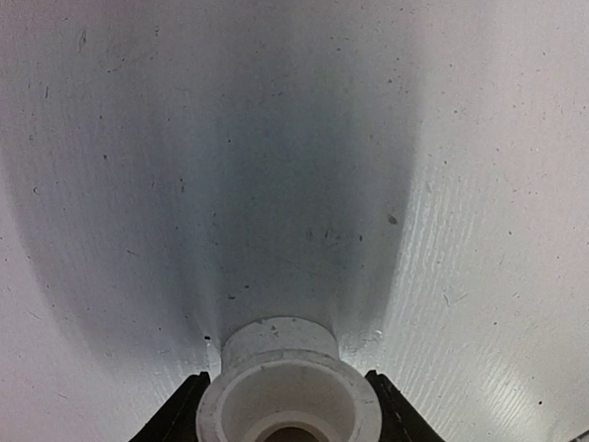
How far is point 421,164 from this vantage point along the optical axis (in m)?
0.080

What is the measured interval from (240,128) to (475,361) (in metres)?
0.128

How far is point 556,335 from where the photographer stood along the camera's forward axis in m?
0.125

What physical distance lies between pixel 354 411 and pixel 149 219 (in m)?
0.065

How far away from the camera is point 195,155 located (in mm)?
74

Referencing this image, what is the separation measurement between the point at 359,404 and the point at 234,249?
48mm

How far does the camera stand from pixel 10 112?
0.204 ft

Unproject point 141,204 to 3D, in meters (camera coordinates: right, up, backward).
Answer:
(-0.038, 0.004, -0.077)

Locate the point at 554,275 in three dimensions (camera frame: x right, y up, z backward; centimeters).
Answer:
(10.3, -2.2, -10.5)

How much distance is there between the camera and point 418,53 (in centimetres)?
6.9

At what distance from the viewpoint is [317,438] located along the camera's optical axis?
6.8 cm

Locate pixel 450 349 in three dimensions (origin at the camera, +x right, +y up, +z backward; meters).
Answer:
(0.060, -0.049, -0.113)

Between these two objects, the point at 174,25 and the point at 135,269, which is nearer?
the point at 174,25

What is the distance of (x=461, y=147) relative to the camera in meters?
0.080

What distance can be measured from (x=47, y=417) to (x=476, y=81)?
218 mm

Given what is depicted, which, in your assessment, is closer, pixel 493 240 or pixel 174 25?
pixel 174 25

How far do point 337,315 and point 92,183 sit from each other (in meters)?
0.078

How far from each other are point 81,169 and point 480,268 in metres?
0.119

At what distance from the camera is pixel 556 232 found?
0.096 meters

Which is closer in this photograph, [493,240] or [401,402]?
[401,402]

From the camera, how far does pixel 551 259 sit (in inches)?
4.00
